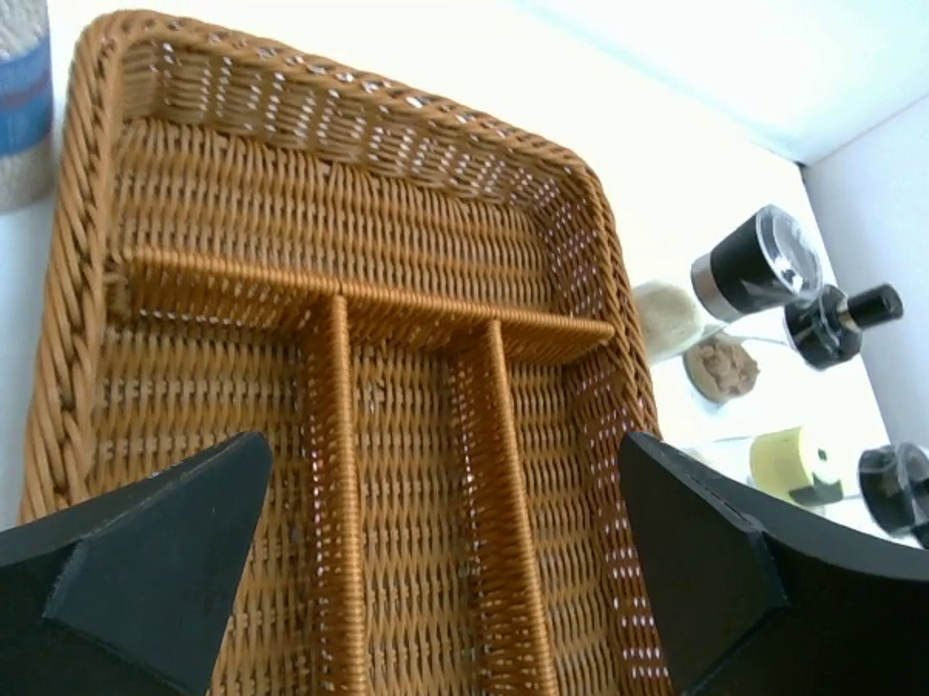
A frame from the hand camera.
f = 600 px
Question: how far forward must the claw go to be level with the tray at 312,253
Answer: Roughly 6.9 in.

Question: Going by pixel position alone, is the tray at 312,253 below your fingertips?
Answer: No.

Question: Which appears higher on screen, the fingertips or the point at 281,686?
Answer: The fingertips are higher in the frame.

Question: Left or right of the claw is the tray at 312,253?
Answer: The answer is left.

